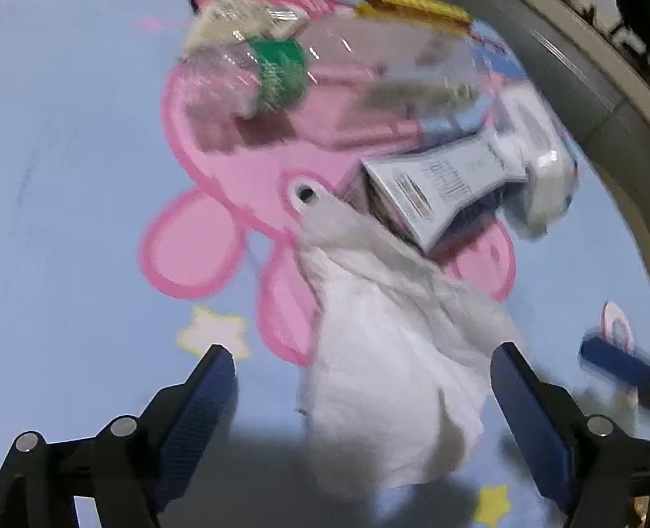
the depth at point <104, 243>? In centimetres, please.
14.1 cm
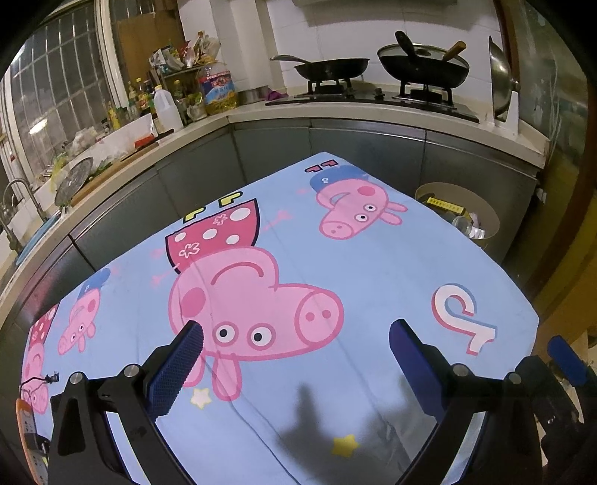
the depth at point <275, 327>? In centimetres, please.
26.0 cm
